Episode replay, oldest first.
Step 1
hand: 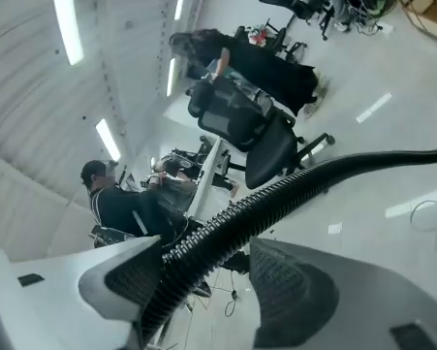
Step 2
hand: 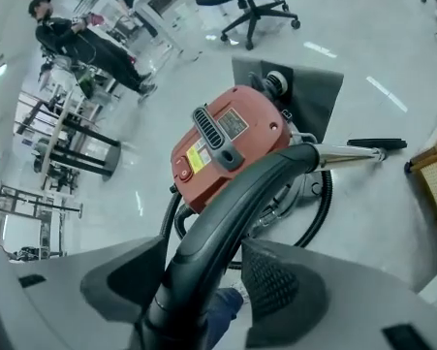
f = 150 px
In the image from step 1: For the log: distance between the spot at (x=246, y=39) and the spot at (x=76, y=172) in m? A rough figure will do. 4.0
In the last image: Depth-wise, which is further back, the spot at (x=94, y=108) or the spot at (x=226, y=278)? spot at (x=94, y=108)
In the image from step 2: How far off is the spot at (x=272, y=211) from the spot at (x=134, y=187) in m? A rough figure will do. 1.2
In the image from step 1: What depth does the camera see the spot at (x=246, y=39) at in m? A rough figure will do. 2.1
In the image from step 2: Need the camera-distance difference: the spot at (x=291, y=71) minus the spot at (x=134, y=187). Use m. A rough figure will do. -0.9
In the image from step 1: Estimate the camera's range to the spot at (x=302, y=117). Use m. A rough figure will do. 1.5
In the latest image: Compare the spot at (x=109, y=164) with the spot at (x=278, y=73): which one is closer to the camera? spot at (x=278, y=73)
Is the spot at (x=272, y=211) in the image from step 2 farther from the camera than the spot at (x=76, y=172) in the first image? Nope.
